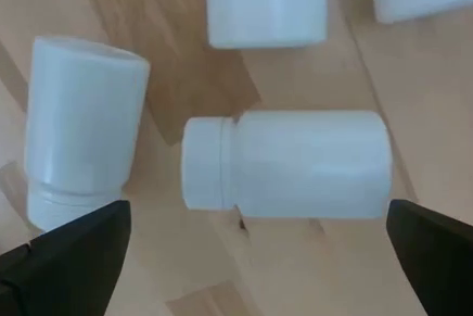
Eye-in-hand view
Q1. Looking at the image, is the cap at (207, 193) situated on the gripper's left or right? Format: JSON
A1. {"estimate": "left"}

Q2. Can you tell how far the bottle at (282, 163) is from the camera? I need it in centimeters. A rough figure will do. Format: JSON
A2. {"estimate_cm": 12}

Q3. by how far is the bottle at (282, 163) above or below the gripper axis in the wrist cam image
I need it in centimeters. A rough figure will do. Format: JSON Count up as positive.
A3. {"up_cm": 1}

